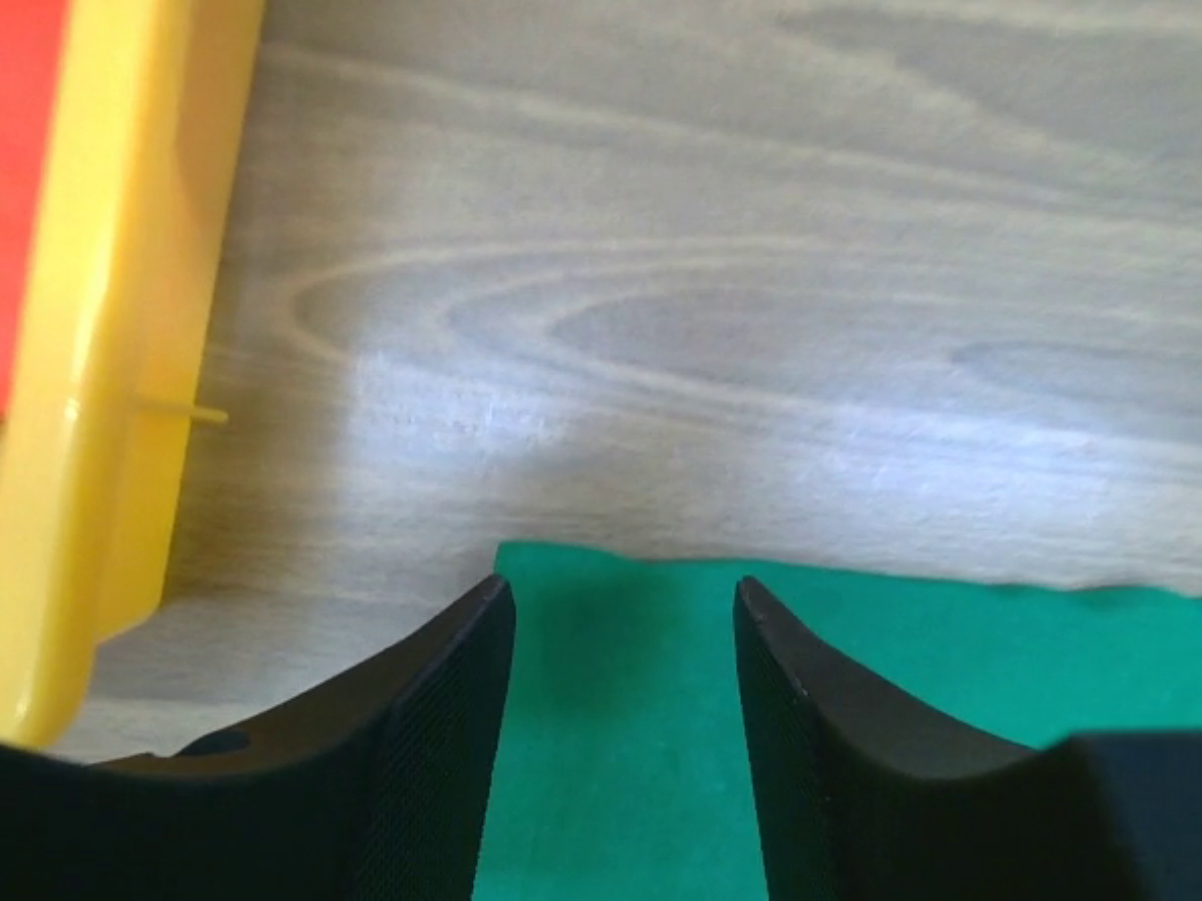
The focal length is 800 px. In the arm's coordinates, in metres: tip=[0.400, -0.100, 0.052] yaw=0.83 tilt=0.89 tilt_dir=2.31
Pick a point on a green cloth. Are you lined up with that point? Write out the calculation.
Green cloth: pixel (622, 845)
Going straight down, the gripper lands at: (611, 578)
Error right in the picture: about 0.002 m
Error up in the picture: about -0.061 m
Picture right, in the arm's axes = (cos(yaw), sin(yaw)) = (cos(0.83), sin(0.83)) = (0.675, 0.738)
Picture up, in the arm's axes = (-sin(yaw), cos(yaw)) = (-0.738, 0.675)
Move = error right * picture right + error up * picture up = 0.002 * (0.675, 0.738) + (-0.061) * (-0.738, 0.675) = (0.046, -0.040) m
Target = tip + move = (0.400, -0.100) + (0.046, -0.040) = (0.446, -0.140) m
Length of the move = sqrt(0.046^2 + (-0.040)^2) = 0.061 m
Lined up (within 0.02 m)? 0.061 >= 0.02, so no
